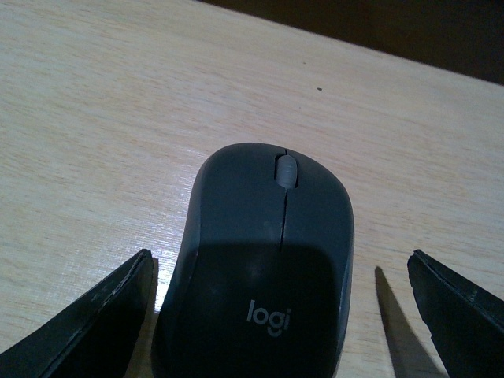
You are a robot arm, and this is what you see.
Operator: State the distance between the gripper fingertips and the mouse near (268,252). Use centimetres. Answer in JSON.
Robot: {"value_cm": 1.4}
